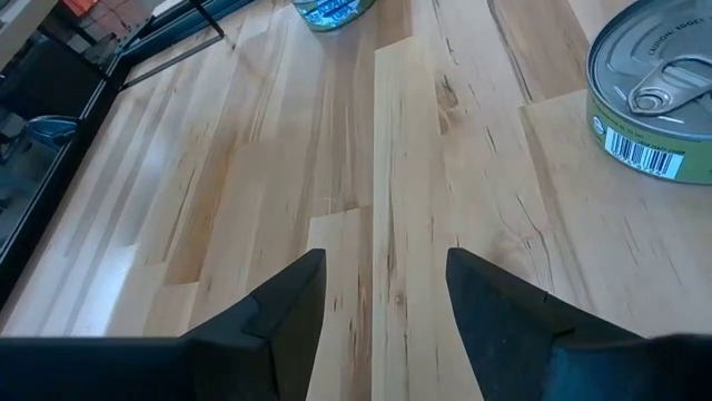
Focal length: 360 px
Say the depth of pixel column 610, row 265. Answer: The range from the camera to pixel column 610, row 265 is 144 mm.
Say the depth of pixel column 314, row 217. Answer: The range from the camera to pixel column 314, row 217 is 230 mm.
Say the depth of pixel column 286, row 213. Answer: The range from the camera to pixel column 286, row 213 is 243 mm.
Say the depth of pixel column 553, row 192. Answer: The range from the camera to pixel column 553, row 192 is 169 mm.
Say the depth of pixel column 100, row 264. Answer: The range from the camera to pixel column 100, row 264 is 316 mm.
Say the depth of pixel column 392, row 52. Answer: The range from the camera to pixel column 392, row 52 is 276 mm.
